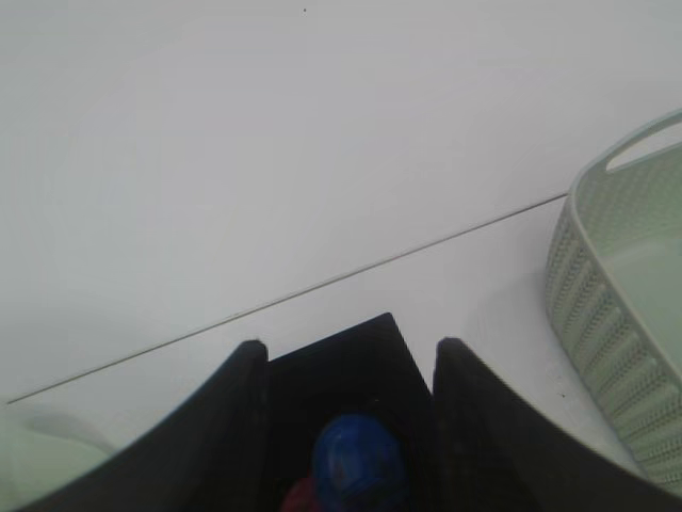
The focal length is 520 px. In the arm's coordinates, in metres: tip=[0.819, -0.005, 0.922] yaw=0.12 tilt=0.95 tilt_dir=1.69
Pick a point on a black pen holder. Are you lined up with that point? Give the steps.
Black pen holder: at (352, 368)
Going straight down, the gripper lands at: (348, 469)
Offset right in the picture ≈ 0.002 m
Offset up in the picture ≈ 0.030 m
Picture right, in the arm's axes = (cos(yaw), sin(yaw)) = (cos(0.12), sin(0.12)) = (0.993, 0.120)
Picture up, in the arm's axes = (-sin(yaw), cos(yaw)) = (-0.120, 0.993)
Move = offset right · picture right + offset up · picture up = 0.002 · (0.993, 0.120) + 0.030 · (-0.120, 0.993) = (-0.002, 0.030) m
Target = tip + move = (0.819, -0.005) + (-0.002, 0.030) = (0.817, 0.025) m
Distance to move = √((-0.002)² + 0.030²) = 0.030 m
Lined up (within 0.02 m)? 0.030 ≥ 0.02, so no
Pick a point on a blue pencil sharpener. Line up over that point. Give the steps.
Blue pencil sharpener: at (359, 464)
Going straight down, the gripper lands at: (348, 469)
Offset right in the picture ≈ 0.004 m
Offset up in the picture ≈ 0.002 m
Picture right, in the arm's axes = (cos(yaw), sin(yaw)) = (cos(0.12), sin(0.12)) = (0.993, 0.120)
Picture up, in the arm's axes = (-sin(yaw), cos(yaw)) = (-0.120, 0.993)
Move = offset right · picture right + offset up · picture up = 0.004 · (0.993, 0.120) + 0.002 · (-0.120, 0.993) = (0.004, 0.002) m
Target = tip + move = (0.819, -0.005) + (0.004, 0.002) = (0.823, -0.003) m
Distance to move = √(0.004² + 0.002²) = 0.004 m
Lined up already (within 0.02 m)? 0.004 < 0.02, so yes
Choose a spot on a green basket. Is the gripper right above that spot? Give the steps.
Green basket: at (618, 321)
Going straight down, the gripper lands at: (348, 469)
Offset right in the picture ≈ 0.110 m
Offset up in the picture ≈ 0.051 m
Picture right, in the arm's axes = (cos(yaw), sin(yaw)) = (cos(0.12), sin(0.12)) = (0.993, 0.120)
Picture up, in the arm's axes = (-sin(yaw), cos(yaw)) = (-0.120, 0.993)
Move = offset right · picture right + offset up · picture up = 0.110 · (0.993, 0.120) + 0.051 · (-0.120, 0.993) = (0.103, 0.064) m
Target = tip + move = (0.819, -0.005) + (0.103, 0.064) = (0.922, 0.059) m
Distance to move = √(0.103² + 0.064²) = 0.121 m
Lined up (within 0.02 m)? 0.121 ≥ 0.02, so no
